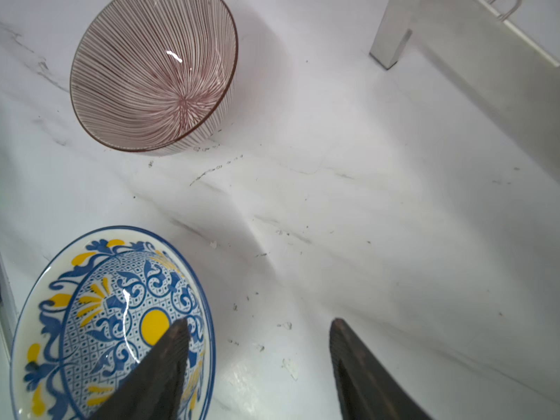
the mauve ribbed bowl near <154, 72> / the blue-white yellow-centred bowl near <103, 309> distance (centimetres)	17
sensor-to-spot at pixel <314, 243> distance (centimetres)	17
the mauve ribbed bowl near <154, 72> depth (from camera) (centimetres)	18
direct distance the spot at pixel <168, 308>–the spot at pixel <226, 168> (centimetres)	11
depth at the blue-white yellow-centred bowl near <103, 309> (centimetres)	16
